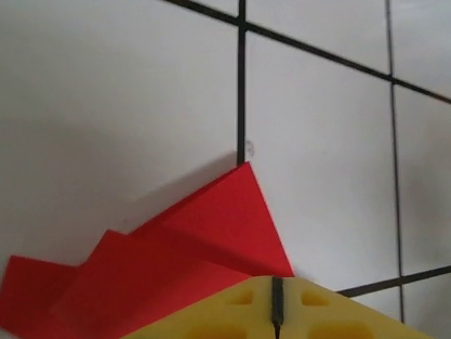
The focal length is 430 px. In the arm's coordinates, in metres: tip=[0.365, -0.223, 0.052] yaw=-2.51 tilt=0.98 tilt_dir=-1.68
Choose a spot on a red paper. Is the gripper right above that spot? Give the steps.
Red paper: at (133, 282)
Going straight down, the gripper lands at: (179, 283)
Gap right in the picture ≈ -0.014 m
Gap up in the picture ≈ 0.001 m
Picture right, in the arm's axes = (cos(yaw), sin(yaw)) = (cos(-2.51), sin(-2.51)) = (-0.807, -0.590)
Picture up, in the arm's axes = (-sin(yaw), cos(yaw)) = (0.590, -0.807)
Move = gap right × picture right + gap up × picture up = -0.014 × (-0.807, -0.590) + 0.001 × (0.590, -0.807) = (0.012, 0.007) m
New position = tip + move = (0.365, -0.223) + (0.012, 0.007) = (0.377, -0.216) m
Length of the move = √(0.012² + 0.007²) = 0.014 m
Lined up (within 0.02 m)? 0.014 < 0.02, so yes
